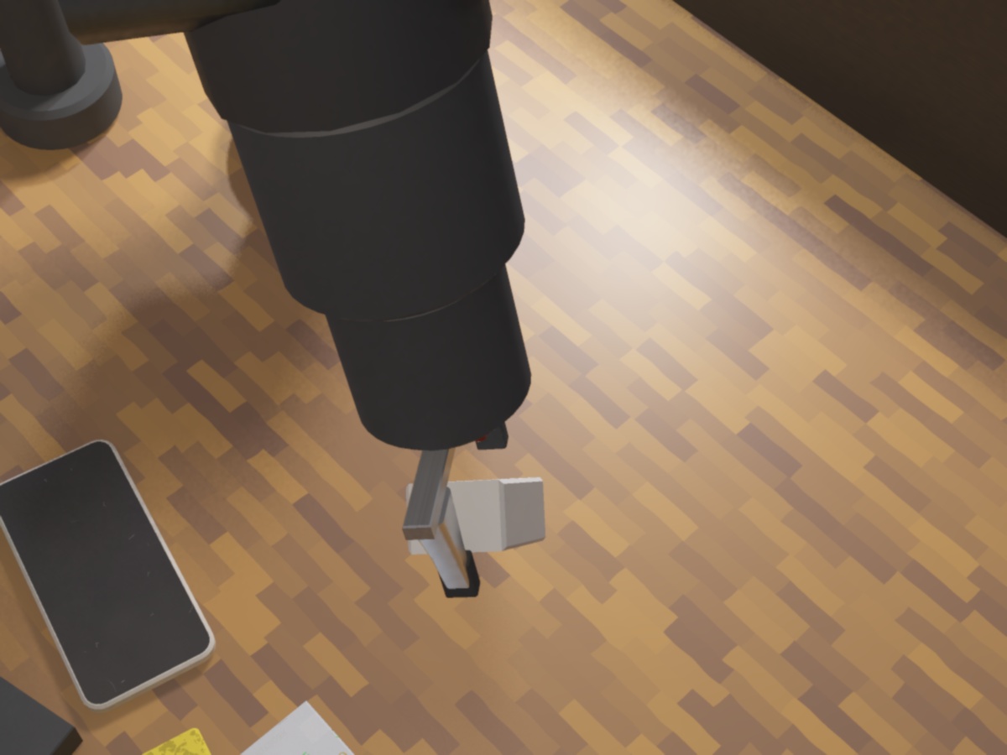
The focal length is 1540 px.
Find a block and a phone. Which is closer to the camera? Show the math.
Block: pixel (495, 513), depth ≈ 49.0 cm
Phone: pixel (102, 576), depth ≈ 80.2 cm
Comparison: 49.0 < 80.2
Answer: block
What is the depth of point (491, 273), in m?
0.431
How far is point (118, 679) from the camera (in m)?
0.771
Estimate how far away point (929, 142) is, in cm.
94.5
